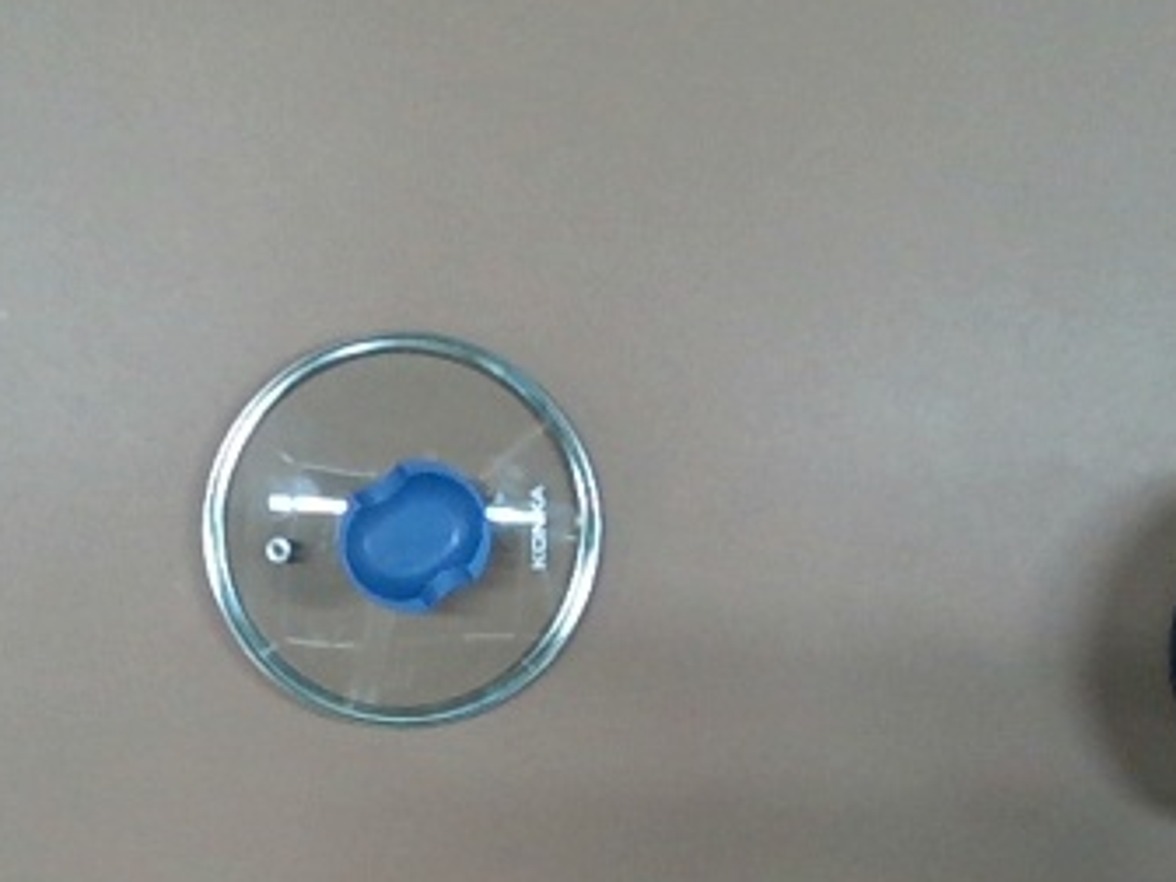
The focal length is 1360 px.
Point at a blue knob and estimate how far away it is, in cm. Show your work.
Position in the image: (414, 526)
Edges: (356, 579), (482, 491)
Size in pixels = sqrt((482 - 356)^2 + (579 - 491)^2) = 154 px
Physical size ≈ 6.2 cm
Depth = focal length * physical size / size in pixels = 1360 * 6.2 / 154 = 54.8 cm
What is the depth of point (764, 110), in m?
0.601
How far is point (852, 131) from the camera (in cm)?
60.6
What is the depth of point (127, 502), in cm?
58.3
